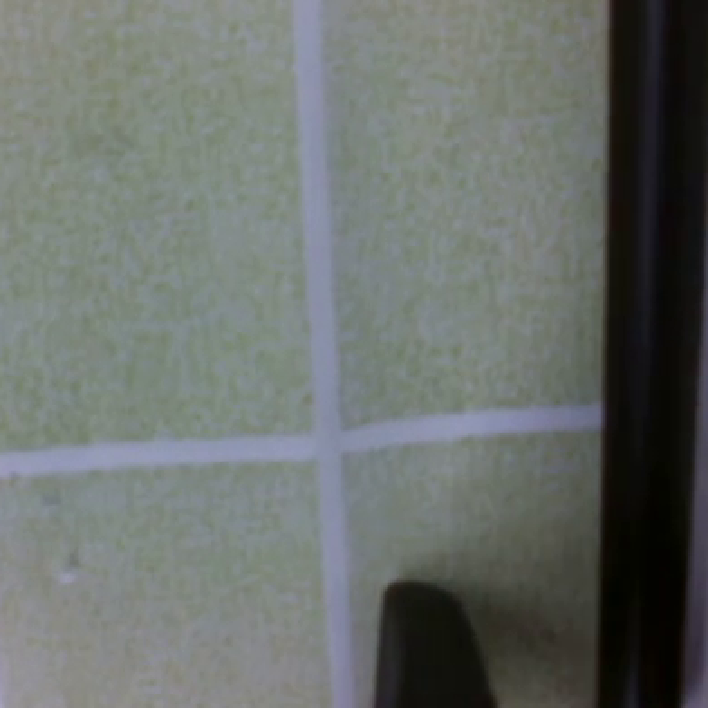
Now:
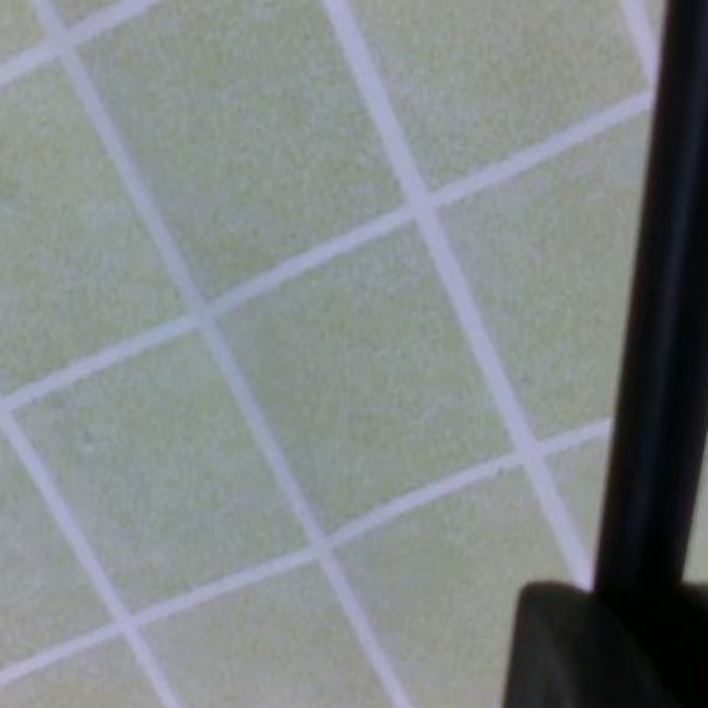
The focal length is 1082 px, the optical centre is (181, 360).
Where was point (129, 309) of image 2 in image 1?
[219, 395]
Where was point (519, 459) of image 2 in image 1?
out of view
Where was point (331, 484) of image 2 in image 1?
out of view
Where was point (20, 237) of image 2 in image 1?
[100, 224]
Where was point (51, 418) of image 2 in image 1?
[30, 513]
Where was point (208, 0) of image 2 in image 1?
out of view
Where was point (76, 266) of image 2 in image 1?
[168, 301]
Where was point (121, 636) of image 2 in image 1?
out of view
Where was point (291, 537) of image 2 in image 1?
out of view
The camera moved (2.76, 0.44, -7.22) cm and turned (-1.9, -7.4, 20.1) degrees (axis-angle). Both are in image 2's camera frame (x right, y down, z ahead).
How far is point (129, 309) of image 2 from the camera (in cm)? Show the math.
Match in image 1: (219, 395)
Lens distortion: small
With the camera's turn undone = (219, 395) rotated by (1.9, 7.4, -20.1) degrees = (361, 320)
Disparity in x = 361 - 129 = 232 px
Pixels from centre = 361 - 181 = 180 px
Depth = (focal length * move right - pixels from centre * move ahead) / disparity = (1082 * 2.76 - 180 * (-7.22)) / 232 = (2986.32 - (-1299.6)) / 232 = 4285.92 / 232 = 18.5 cm
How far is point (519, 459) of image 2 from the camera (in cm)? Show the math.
Match in image 1: out of view, so can't triangulate
Estimated depth ~ 19.4 cm
